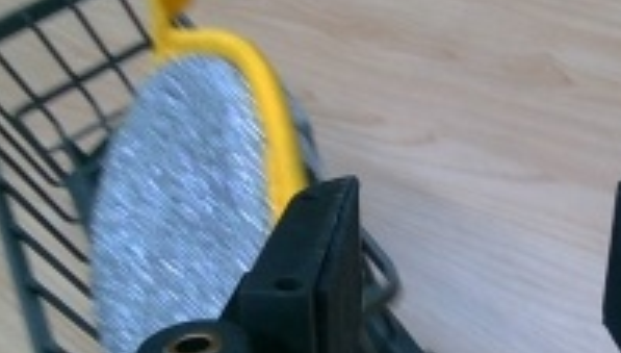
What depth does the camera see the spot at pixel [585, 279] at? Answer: 26.2cm from the camera.
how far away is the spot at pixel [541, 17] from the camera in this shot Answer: It's about 37.4cm away.
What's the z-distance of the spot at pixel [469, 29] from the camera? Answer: Roughly 38.6cm from the viewpoint.
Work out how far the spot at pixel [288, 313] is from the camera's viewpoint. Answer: That's 7.5cm.
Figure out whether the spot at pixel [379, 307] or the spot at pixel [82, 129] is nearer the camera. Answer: Going with the spot at pixel [379, 307].
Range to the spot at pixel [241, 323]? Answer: The depth is 7.7cm.
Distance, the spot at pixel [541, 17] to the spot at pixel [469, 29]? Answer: Looks like 4.1cm.
